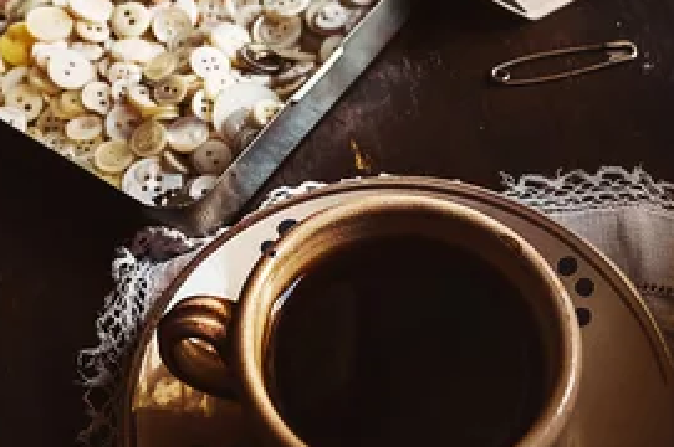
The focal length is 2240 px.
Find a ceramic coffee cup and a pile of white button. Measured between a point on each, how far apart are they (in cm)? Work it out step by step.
Ceramic coffee cup: pixel (391, 363), depth ≈ 61.2 cm
Pile of white button: pixel (175, 43), depth ≈ 74.1 cm
Gap across the image ≈ 10.6 cm
Depth gap = 74.1 - 61.2 = 12.9 cm
Distance = sqrt(gap across the image^2 + depth gap^2) = sqrt(10.6^2 + 12.9^2) = 16.7 cm
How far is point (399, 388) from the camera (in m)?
0.607
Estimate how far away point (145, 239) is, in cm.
68.2
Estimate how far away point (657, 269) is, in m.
0.671
